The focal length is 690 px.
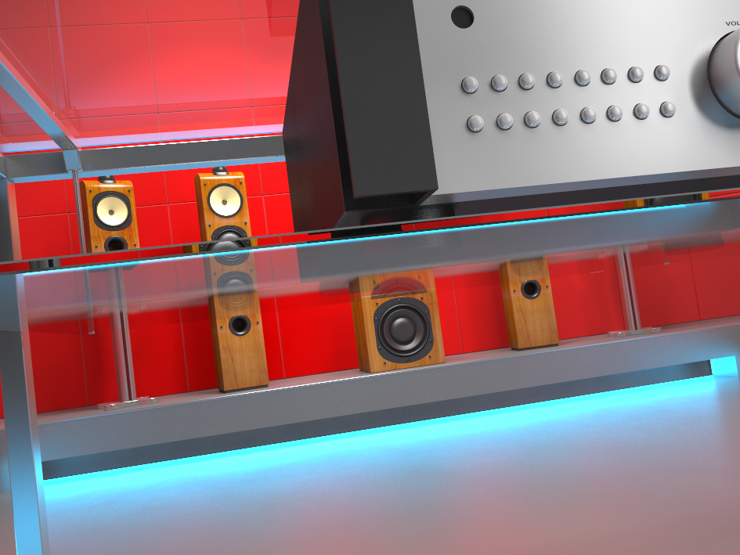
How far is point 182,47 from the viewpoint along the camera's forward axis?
0.57 meters

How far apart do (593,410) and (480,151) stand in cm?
272

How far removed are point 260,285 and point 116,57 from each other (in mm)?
267

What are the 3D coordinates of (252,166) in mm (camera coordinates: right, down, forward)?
(-640, -606, 3801)

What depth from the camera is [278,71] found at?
641 millimetres

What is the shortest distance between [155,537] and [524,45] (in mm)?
1706

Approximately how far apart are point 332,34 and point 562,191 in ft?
0.46

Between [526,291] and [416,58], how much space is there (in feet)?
11.3

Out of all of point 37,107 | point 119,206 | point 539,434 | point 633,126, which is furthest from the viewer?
point 119,206

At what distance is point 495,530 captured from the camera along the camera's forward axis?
1422mm

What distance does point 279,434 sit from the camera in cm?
311

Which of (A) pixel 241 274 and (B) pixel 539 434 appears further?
(B) pixel 539 434

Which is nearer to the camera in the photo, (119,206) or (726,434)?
(726,434)

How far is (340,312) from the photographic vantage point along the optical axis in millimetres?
3801

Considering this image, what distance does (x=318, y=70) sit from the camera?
369 mm

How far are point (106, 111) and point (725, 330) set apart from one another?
10.8 feet

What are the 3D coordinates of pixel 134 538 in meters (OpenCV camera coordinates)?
(-0.59, 0.66, 1.75)

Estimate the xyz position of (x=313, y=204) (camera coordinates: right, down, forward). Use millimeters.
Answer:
(-38, -49, 467)

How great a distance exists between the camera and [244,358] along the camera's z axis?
316 cm

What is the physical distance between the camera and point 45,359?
353 cm

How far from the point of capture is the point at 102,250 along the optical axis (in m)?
3.09

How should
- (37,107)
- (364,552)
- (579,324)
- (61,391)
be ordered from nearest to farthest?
(37,107)
(364,552)
(61,391)
(579,324)

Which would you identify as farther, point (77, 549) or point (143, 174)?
point (143, 174)
